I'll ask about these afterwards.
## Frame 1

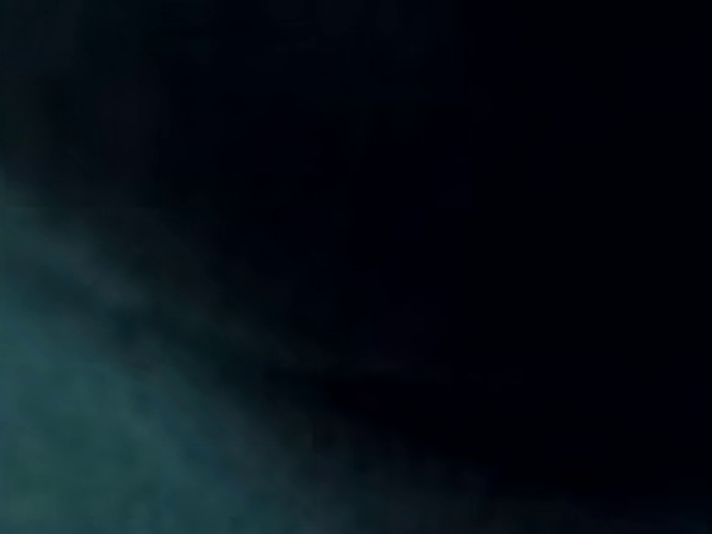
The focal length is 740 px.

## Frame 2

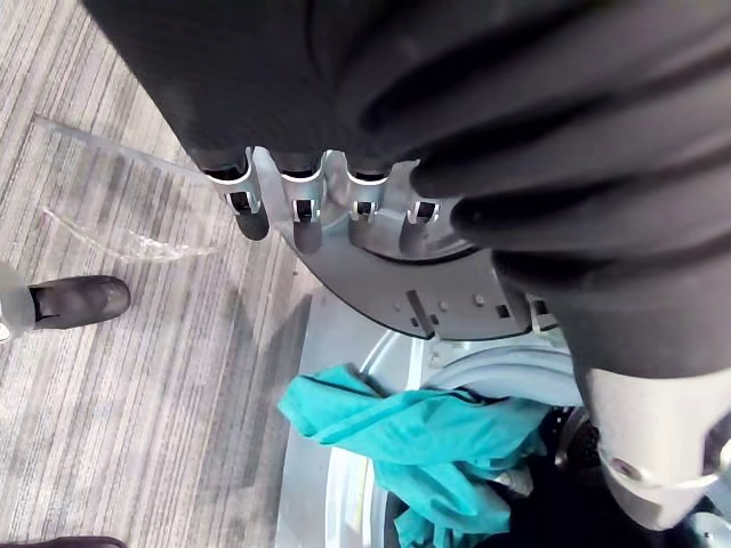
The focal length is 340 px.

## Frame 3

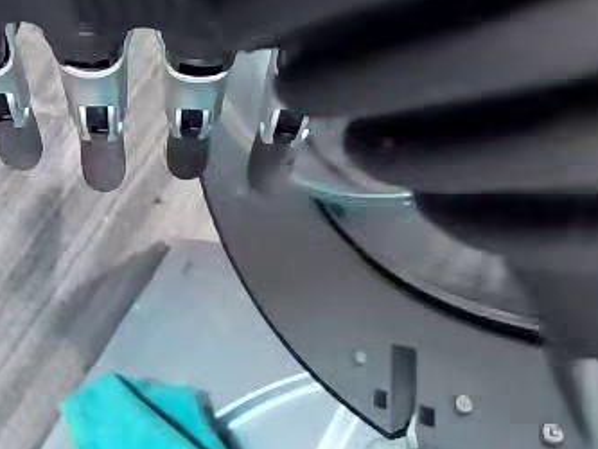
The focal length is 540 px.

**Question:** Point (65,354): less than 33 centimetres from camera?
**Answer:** no

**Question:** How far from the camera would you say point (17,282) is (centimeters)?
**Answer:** 51.9 centimetres

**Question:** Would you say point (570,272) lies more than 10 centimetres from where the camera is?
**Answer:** no

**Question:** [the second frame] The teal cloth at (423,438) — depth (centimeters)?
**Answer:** 32.2 centimetres

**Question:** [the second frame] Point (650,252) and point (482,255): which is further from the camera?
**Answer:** point (482,255)

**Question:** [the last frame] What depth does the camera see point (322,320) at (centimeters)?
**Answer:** 29.8 centimetres

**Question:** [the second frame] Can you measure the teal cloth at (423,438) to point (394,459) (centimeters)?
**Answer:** 3.9 centimetres

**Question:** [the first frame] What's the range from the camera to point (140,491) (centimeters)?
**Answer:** 5.6 centimetres

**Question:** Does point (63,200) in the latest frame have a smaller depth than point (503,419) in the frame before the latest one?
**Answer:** no

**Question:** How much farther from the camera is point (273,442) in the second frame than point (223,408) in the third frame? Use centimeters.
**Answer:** 24.5 centimetres

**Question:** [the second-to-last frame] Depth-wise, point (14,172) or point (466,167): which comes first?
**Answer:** point (466,167)

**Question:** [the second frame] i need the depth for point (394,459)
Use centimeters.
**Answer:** 33.6 centimetres

